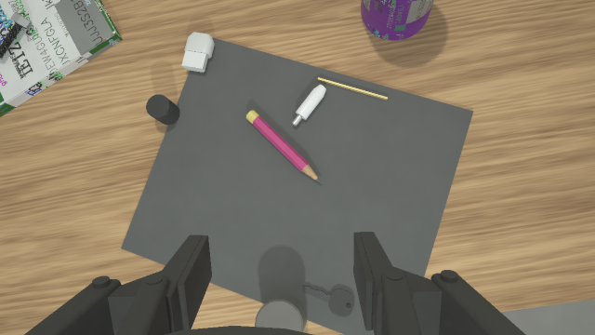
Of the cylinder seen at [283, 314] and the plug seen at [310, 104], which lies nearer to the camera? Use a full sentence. Of the two, the cylinder seen at [283, 314] and the plug seen at [310, 104], the one nearest the camera is the cylinder.
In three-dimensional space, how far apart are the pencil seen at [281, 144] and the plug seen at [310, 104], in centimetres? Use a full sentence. The plug seen at [310, 104] lies at a distance from the pencil seen at [281, 144] of about 4.6cm.
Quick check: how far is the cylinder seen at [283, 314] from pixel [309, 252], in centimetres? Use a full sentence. Between the cylinder seen at [283, 314] and pixel [309, 252], the distance is 6.3cm.
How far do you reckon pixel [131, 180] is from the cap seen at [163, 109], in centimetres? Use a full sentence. Between pixel [131, 180] and the cap seen at [163, 109], the distance is 8.1cm.
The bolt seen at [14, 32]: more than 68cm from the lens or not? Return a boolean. False
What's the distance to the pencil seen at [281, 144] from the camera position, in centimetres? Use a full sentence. The distance between the lens and the pencil seen at [281, 144] is 39.4cm.
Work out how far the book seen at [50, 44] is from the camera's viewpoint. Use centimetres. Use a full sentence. From the viewpoint of this photo, the book seen at [50, 44] is 43.9cm away.
